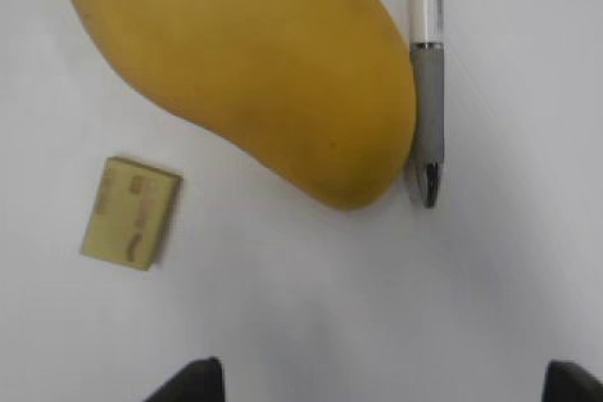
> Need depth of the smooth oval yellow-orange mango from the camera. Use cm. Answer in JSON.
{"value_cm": 15.6}
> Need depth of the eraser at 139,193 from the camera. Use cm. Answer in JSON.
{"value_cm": 19.5}
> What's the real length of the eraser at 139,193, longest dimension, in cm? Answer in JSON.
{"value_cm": 3.2}
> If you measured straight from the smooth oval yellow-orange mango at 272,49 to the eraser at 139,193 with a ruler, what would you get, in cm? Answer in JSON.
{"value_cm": 6.9}
